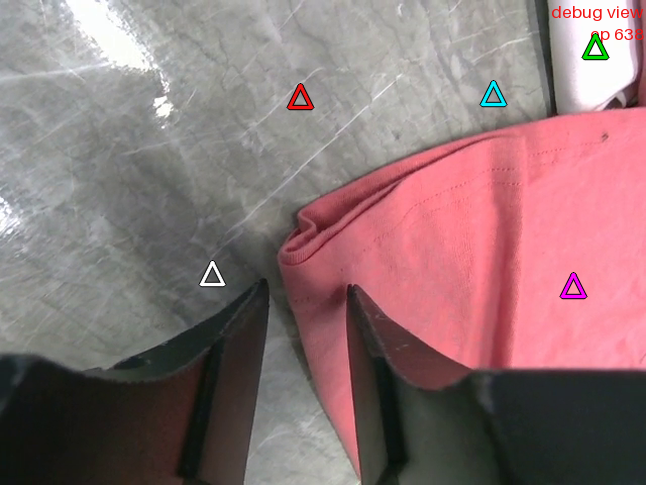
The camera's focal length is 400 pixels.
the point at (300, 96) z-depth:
13.7cm
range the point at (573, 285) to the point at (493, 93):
15.3cm
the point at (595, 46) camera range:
16.8cm
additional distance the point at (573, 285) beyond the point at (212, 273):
11.7cm
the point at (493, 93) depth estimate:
17.8cm
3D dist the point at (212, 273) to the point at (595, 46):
18.5cm
